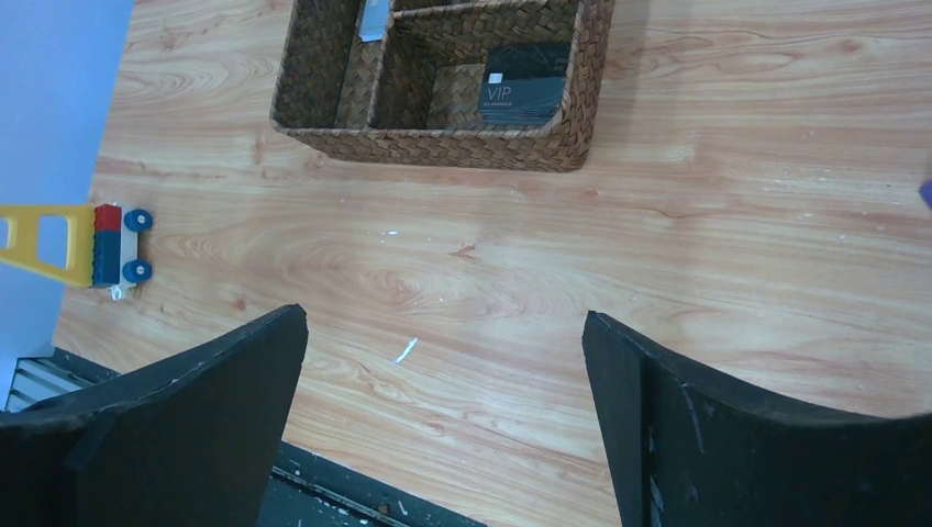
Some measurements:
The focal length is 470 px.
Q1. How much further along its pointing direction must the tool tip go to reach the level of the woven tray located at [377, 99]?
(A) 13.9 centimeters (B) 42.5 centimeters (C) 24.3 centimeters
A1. C

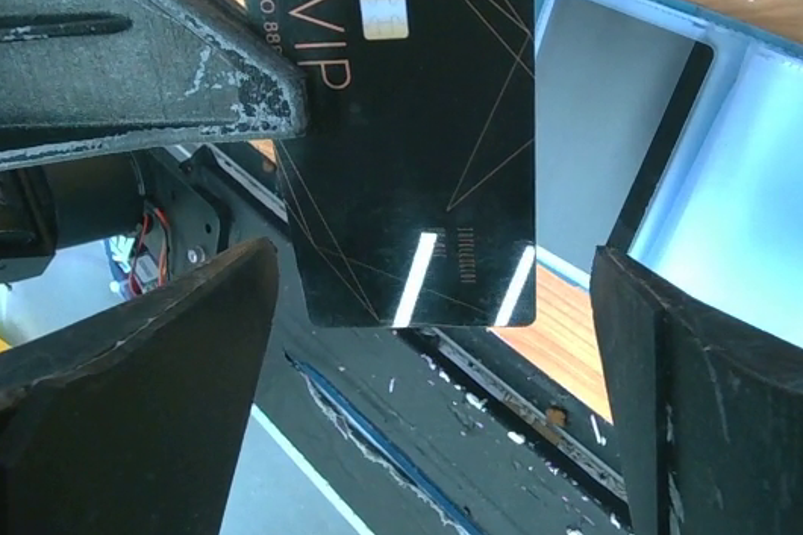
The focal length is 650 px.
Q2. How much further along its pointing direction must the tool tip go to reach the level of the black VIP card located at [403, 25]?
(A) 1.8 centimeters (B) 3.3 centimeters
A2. A

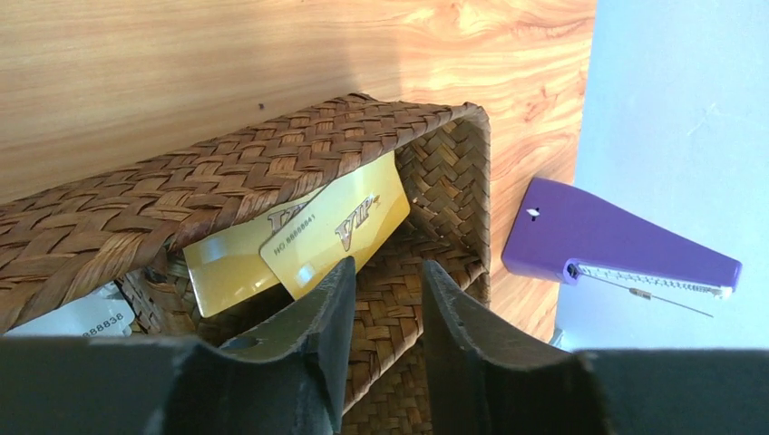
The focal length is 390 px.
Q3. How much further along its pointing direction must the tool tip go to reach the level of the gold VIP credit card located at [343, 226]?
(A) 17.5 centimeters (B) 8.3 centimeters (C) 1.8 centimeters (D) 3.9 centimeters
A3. D

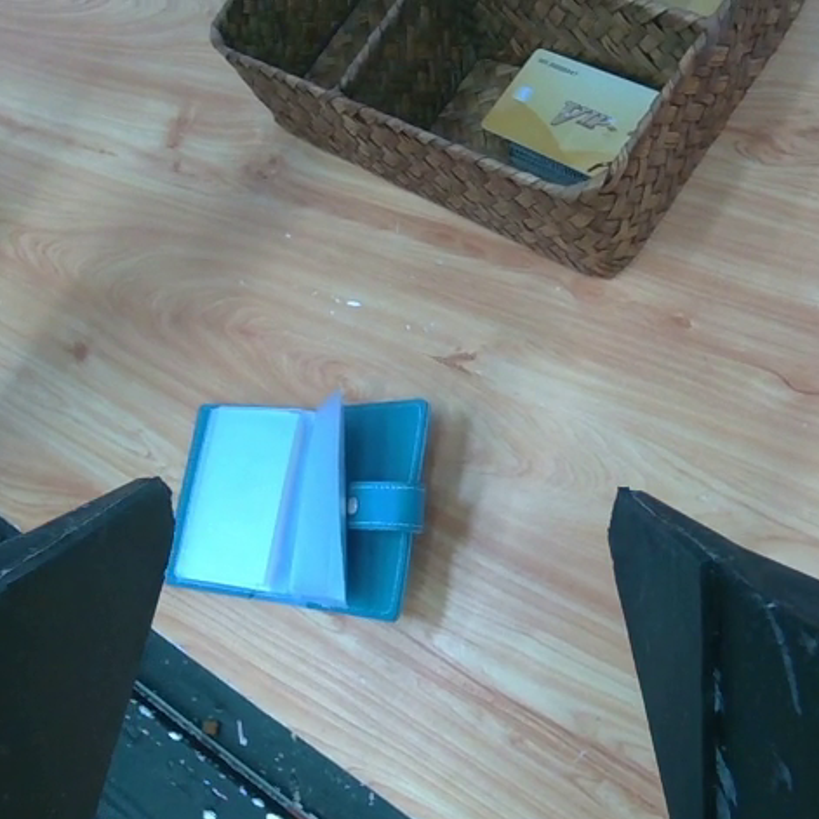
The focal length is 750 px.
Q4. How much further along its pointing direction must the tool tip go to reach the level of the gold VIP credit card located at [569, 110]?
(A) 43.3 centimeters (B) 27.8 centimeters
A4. B

